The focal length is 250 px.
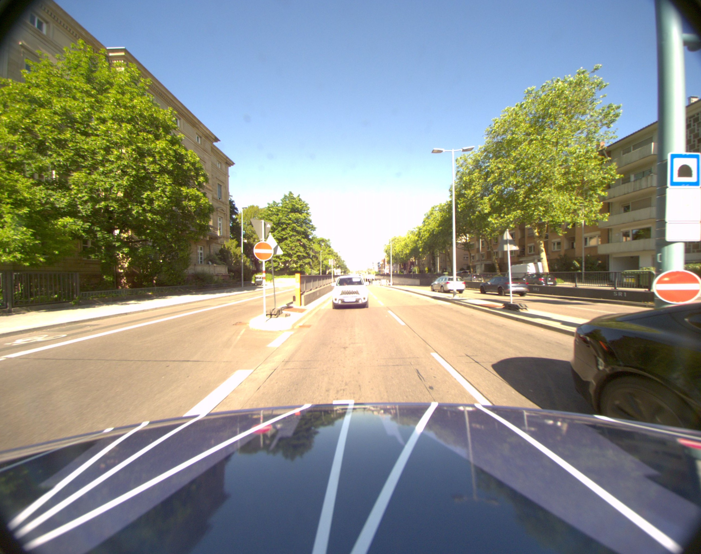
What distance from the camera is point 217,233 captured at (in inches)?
1003

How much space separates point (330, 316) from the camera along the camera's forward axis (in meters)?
10.6

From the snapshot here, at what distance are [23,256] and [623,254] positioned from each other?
44130mm

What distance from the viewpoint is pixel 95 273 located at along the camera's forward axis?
15810 millimetres

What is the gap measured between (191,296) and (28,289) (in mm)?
7111

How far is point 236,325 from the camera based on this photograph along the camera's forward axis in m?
8.45

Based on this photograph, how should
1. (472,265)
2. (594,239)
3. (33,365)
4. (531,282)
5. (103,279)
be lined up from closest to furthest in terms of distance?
(33,365), (103,279), (531,282), (594,239), (472,265)

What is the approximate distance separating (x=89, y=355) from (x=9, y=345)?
112 inches

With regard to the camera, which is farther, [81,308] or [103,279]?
[103,279]

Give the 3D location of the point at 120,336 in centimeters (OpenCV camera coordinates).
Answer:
(-651, 158, 691)

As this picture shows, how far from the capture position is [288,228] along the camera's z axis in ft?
127

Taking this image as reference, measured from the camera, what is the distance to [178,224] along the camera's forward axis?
14971mm

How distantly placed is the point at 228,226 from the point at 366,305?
87.7ft

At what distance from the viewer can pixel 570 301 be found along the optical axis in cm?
1412

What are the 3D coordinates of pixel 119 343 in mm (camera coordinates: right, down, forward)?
(-5867, 1617, 6203)

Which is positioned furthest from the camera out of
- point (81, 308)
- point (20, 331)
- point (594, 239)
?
point (594, 239)

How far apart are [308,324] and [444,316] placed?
16.4 feet

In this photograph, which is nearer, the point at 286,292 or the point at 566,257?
the point at 286,292

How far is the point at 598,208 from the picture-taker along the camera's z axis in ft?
74.8

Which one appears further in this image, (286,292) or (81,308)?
(286,292)

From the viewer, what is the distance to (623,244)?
23.8 metres

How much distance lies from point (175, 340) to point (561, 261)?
38838 mm

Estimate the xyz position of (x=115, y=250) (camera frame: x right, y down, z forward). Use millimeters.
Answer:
(-11738, -1464, 12224)
